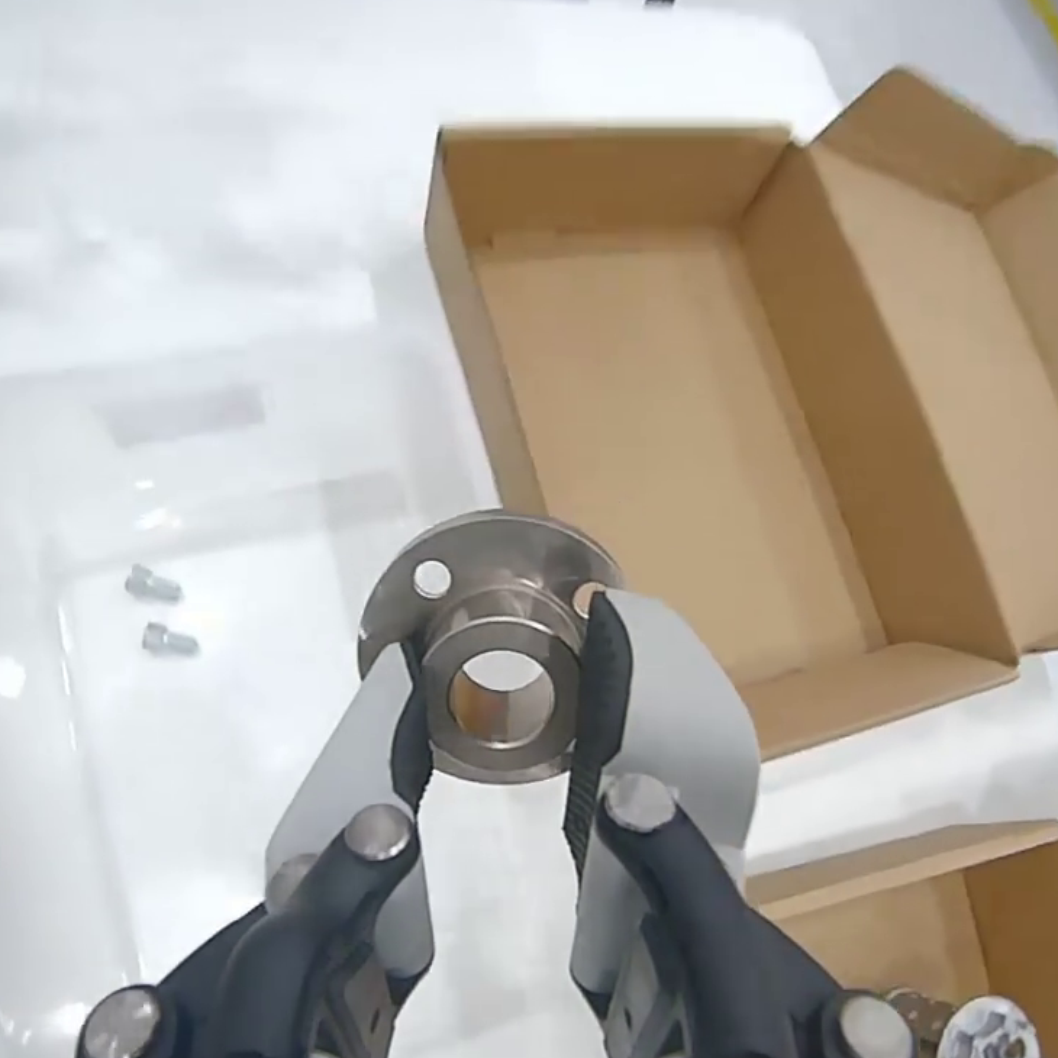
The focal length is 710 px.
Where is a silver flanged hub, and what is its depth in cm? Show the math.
Pixel: (487, 594)
Endpoints: (441, 770), (517, 513)
Apparent size = sqrt((517 - 441)**2 + (770 - 513)**2) = 268 px
Physical size ~ 4.9 cm
Depth = focal length * physical size / apparent size = 710 * 4.9 / 268 = 13.0 cm
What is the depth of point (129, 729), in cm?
29.5
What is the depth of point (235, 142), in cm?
37.0
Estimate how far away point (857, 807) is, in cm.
36.4
